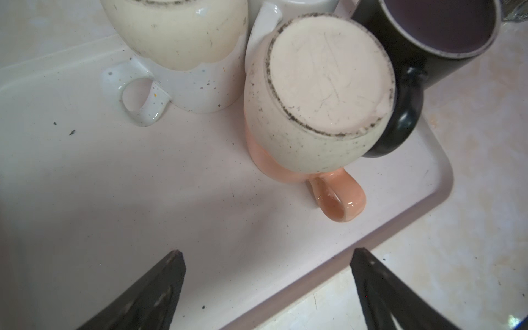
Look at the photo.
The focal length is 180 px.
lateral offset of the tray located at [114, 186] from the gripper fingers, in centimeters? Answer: 13 cm left
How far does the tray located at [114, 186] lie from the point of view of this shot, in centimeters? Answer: 16 cm
